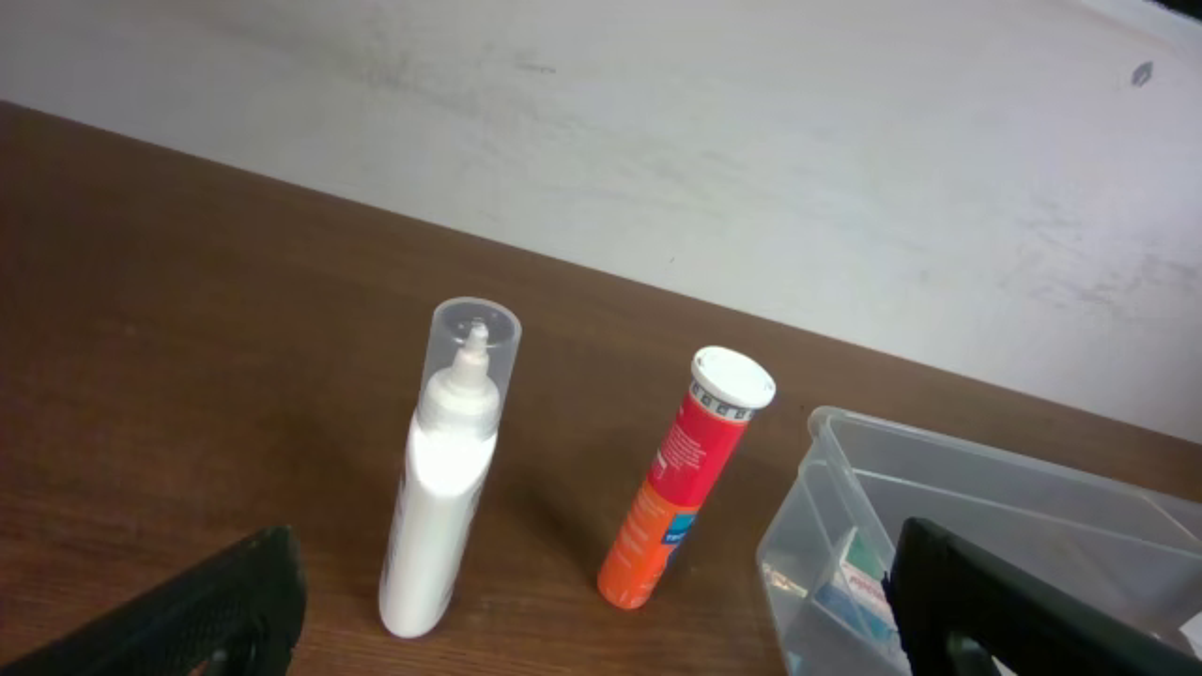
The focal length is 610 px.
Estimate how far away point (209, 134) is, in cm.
54.6
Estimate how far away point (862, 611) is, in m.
0.256
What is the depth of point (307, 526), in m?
0.278
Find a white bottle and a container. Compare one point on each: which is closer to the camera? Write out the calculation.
White bottle: pixel (477, 329), depth ≈ 20.0 cm
Container: pixel (1095, 534), depth ≈ 35.9 cm
Comparison: 20.0 < 35.9
Closer to the camera: white bottle
